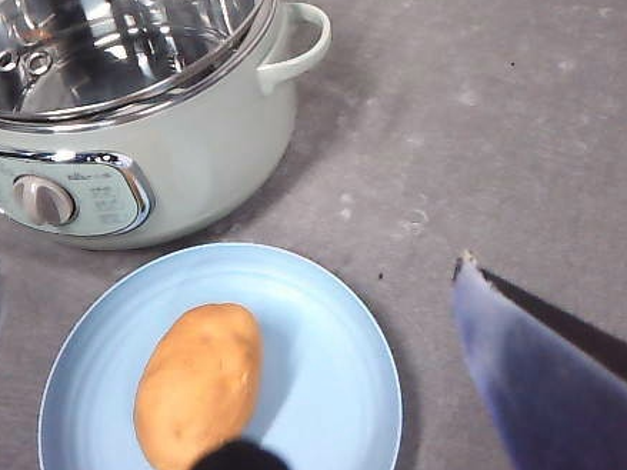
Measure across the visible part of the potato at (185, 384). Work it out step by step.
Actual size ≈ 6.0 cm
Edge pixels: (148, 365), (250, 417)
Size in the image = √((250 - 148)² + (417 - 365)²) = 114 px
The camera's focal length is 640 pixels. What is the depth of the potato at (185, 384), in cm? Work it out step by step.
Depth = focal length × actual size / size in the image = 640 × 6.0 / 114 = 33.7 cm
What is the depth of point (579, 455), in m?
0.10
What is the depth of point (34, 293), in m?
0.45
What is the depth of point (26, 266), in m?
0.47
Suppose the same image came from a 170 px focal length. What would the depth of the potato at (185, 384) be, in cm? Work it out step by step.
Depth = focal length × actual size / size in the image = 170 × 6.0 / 114 = 8.9 cm
